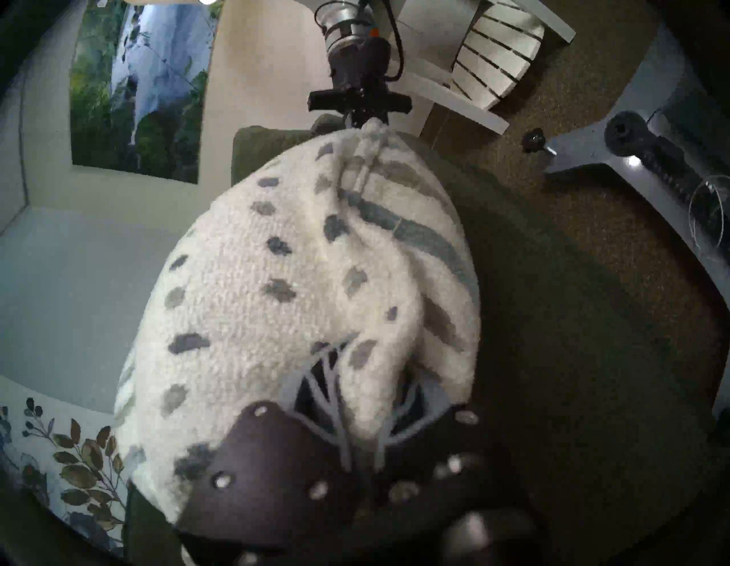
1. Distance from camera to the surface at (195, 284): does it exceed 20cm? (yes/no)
no
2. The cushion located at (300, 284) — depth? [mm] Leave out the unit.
114
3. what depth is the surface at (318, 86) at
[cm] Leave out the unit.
128.3
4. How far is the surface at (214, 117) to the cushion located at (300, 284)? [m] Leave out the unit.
1.619
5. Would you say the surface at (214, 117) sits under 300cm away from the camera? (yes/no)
yes
